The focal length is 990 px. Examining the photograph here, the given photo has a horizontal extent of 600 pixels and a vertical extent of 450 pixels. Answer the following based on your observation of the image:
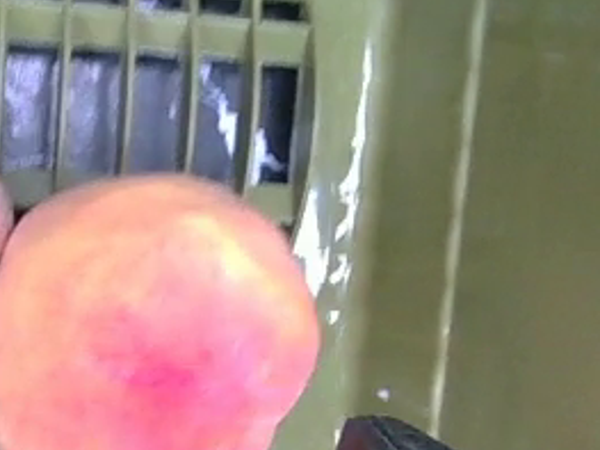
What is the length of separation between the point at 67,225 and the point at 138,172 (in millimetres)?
60

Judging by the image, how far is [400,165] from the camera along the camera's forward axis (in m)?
0.274

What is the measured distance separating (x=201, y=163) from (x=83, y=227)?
0.072 metres

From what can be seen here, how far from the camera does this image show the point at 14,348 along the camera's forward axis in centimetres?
19.7

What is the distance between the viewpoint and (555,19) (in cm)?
21.8

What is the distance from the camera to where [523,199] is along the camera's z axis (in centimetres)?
22.2

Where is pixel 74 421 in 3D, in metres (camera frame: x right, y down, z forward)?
(-0.045, 0.039, 0.191)

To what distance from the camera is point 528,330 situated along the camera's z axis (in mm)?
215

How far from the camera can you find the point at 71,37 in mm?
258

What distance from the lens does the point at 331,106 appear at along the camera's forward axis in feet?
0.926

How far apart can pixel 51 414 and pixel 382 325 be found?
111 millimetres

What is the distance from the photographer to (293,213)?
279 millimetres

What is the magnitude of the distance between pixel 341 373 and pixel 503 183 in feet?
0.276

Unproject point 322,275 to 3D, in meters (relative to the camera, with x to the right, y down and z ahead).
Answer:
(0.005, 0.014, 0.284)

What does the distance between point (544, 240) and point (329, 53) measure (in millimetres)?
93

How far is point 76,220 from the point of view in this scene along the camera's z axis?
20.7cm

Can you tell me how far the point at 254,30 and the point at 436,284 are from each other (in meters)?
0.082

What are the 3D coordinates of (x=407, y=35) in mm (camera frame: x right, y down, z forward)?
(26, -49, 276)
